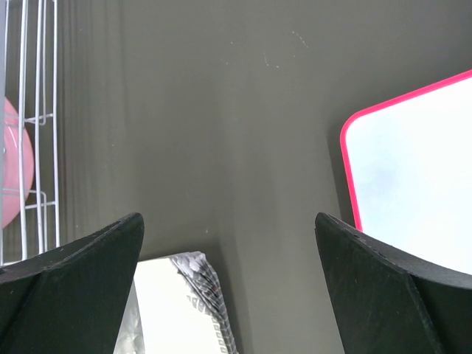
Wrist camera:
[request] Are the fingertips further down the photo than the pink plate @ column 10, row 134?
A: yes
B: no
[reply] A
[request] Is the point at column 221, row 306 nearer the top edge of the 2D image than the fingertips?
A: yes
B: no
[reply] B
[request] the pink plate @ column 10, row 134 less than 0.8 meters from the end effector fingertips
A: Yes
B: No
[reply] A
